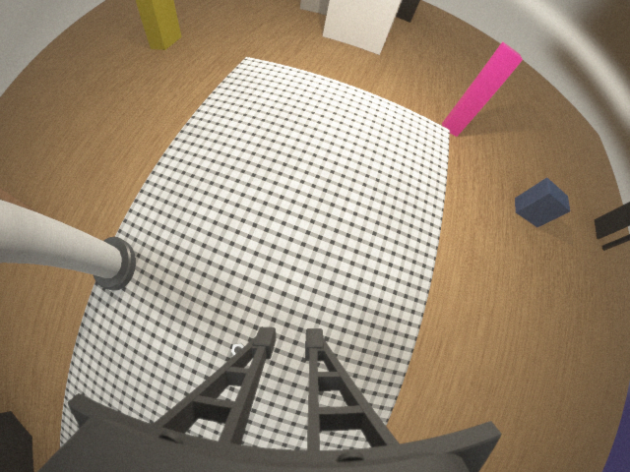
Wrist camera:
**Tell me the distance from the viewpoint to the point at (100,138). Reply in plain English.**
The point at (100,138) has a depth from the camera of 108.5 centimeters.

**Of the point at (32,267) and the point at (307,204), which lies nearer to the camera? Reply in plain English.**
Of the point at (32,267) and the point at (307,204), the camera is closer to the point at (307,204).

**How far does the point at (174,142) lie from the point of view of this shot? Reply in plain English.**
The point at (174,142) appears at a camera distance of 43.2 centimeters.

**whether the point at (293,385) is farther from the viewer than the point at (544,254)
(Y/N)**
N.

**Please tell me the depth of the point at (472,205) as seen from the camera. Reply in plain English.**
From the viewpoint of this photo, the point at (472,205) is 125.1 centimeters away.

